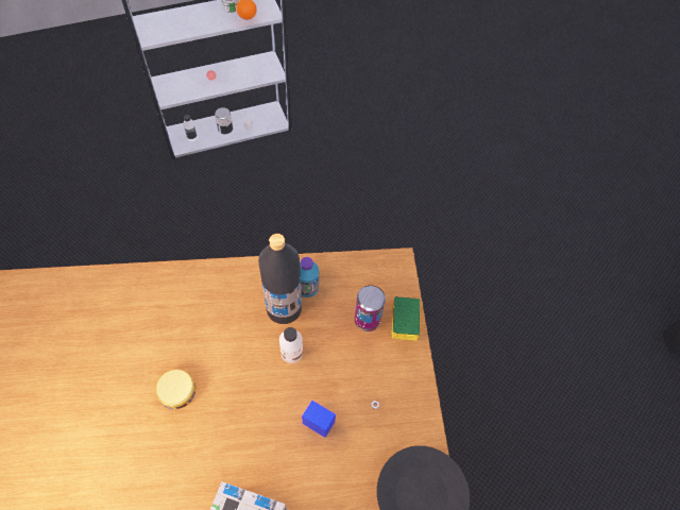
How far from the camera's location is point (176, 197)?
2668mm

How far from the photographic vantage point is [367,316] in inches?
53.62

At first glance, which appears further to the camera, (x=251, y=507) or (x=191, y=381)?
(x=191, y=381)

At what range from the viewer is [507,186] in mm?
2764

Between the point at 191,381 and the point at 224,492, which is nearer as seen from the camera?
the point at 224,492

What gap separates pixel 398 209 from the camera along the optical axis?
2673 millimetres

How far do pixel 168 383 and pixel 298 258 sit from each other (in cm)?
40.8

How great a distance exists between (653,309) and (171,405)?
2.033m

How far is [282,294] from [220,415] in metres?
0.305

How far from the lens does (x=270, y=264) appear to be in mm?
1229

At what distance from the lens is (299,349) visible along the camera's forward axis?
1336 mm

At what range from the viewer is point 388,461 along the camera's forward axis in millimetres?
1256

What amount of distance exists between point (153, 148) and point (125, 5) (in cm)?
83.2

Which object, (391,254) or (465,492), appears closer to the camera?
(465,492)

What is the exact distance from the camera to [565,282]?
8.219 ft

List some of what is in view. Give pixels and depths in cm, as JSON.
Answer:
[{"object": "sponge", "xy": [406, 318], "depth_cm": 141.8}, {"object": "bottle", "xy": [308, 277], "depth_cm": 140.4}, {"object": "can", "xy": [175, 389], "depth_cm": 131.2}]

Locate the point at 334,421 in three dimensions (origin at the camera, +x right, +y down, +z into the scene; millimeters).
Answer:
(-13, 365, 1298)

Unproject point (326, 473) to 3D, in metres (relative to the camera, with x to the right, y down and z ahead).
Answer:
(-0.028, 0.467, 1.263)
